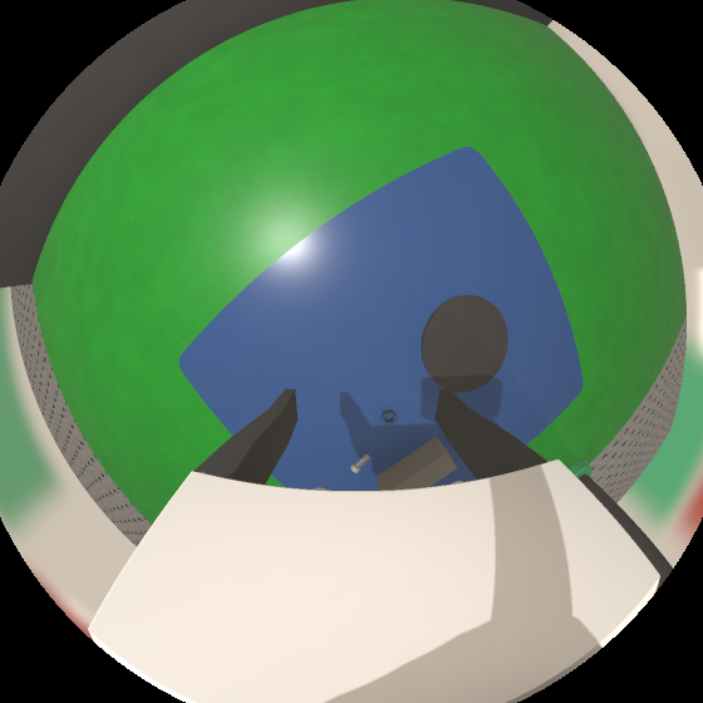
(1) dist the bolt at <359, 463> to the coaster at <465, 343>? In centimeters, please. Just the number.
Solution: 15.6
(2) Please give distance of the block at <418, 468> from the nut at <388, 413>. In centimeters, please. Just the number.
Solution: 6.3
(3) Please report the distance between the lens and the coaster at <465, 343>. In centimeters, please. Just the number.
Solution: 20.2
(4) What is the distance between the camera and the bolt at <359, 463>? In centimeters, please. Just the number.
Solution: 22.8
